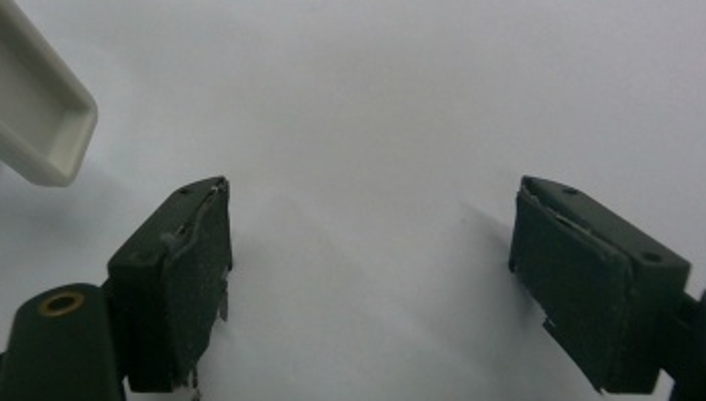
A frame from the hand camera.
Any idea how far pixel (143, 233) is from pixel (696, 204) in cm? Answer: ~13.1 centimetres.
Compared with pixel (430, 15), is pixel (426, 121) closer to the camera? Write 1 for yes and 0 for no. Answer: 1
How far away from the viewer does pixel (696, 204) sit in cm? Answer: ~11.7 centimetres.
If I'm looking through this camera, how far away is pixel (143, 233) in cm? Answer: ~6.7 centimetres.
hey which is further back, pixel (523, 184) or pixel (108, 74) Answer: Pixel (108, 74).
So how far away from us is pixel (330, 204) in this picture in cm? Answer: ~11.2 centimetres.
